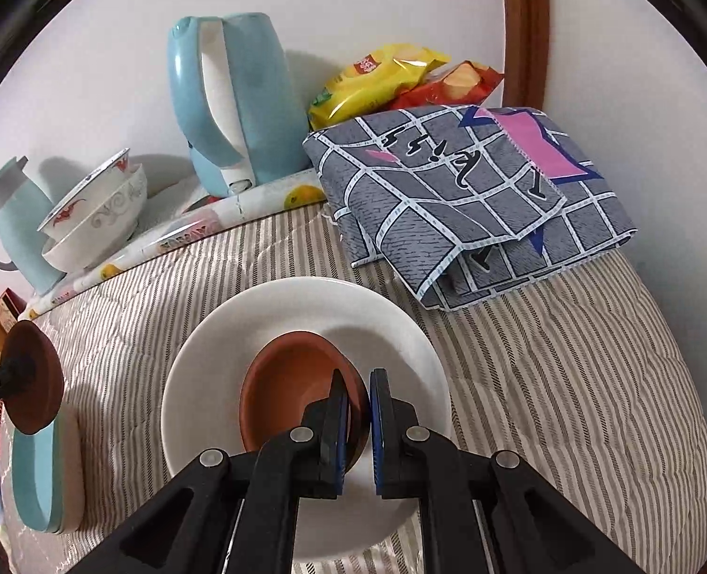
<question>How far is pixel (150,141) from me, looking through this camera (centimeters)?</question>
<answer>Close to 33 centimeters.</answer>
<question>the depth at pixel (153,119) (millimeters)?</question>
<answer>The depth is 302 millimeters.</answer>
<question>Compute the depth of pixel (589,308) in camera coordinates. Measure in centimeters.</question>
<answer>Roughly 17 centimeters from the viewpoint.</answer>
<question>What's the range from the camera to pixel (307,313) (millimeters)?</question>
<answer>Pixel (307,313) sits about 138 millimeters away.</answer>
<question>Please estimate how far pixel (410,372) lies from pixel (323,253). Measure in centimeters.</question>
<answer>Straight line: 14 centimeters.</answer>
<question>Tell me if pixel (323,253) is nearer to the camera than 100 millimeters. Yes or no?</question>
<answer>No</answer>
